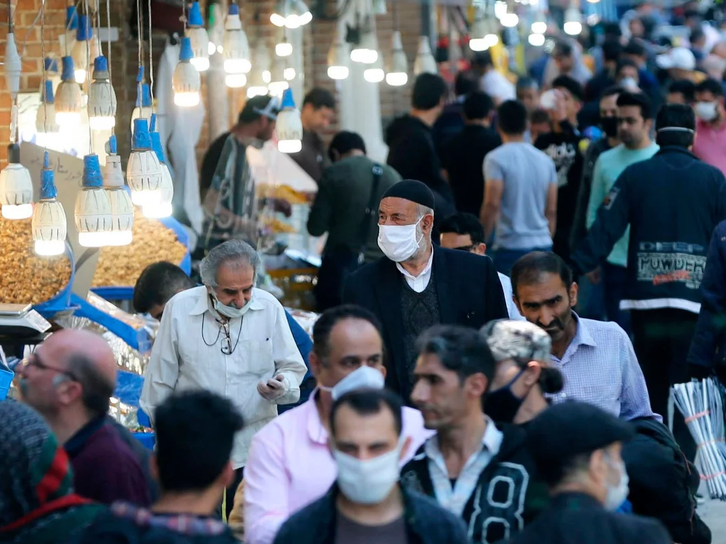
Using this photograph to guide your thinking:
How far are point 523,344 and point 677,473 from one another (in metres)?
0.54

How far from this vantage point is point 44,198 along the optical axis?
21.0 metres

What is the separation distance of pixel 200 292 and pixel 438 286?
33.6 inches

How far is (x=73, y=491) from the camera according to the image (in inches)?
448

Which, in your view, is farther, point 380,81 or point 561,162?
point 380,81

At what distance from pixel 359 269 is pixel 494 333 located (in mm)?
4183

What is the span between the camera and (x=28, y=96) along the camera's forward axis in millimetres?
25968

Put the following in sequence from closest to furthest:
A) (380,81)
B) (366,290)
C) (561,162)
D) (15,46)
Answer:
(366,290) < (15,46) < (561,162) < (380,81)

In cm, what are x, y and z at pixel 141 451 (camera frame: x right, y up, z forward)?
(-57, -46, 1239)

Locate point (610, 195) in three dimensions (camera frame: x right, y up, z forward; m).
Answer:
(1.24, 0.38, 24.13)

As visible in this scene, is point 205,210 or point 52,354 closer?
point 52,354

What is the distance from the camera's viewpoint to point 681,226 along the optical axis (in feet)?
76.4

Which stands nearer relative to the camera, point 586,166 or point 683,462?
point 683,462

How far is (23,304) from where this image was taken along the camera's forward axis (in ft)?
74.7

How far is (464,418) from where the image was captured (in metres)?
12.0

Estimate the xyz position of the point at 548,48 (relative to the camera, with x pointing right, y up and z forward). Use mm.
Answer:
(2505, 3020, 65319)

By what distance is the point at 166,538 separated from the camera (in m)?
9.98

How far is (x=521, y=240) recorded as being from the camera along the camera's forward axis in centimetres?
2760

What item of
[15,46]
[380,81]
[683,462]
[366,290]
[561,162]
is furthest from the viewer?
[380,81]

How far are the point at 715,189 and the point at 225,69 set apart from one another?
487 centimetres

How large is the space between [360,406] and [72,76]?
12.0 metres

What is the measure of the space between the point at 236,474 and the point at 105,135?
7362mm

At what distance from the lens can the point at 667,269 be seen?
23393 millimetres
